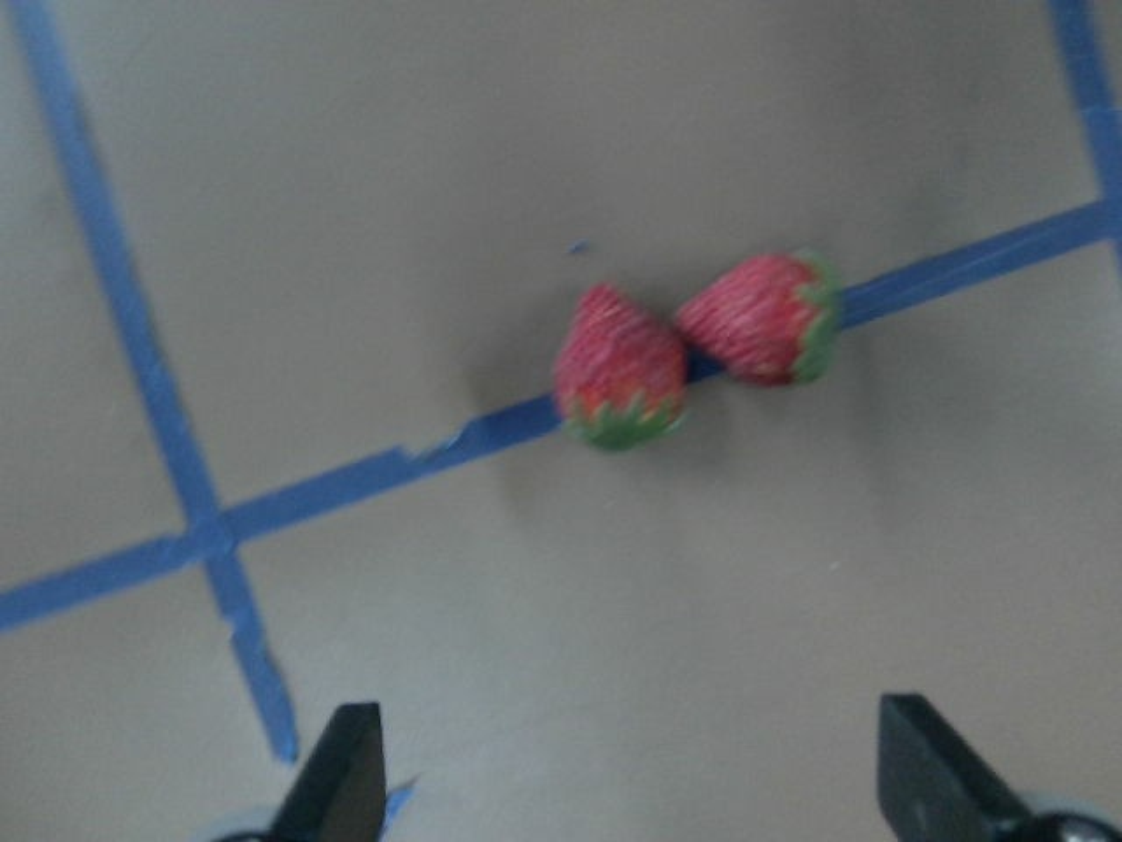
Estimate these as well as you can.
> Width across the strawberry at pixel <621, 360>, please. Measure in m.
0.030 metres.
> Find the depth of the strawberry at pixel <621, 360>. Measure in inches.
7.1 inches.
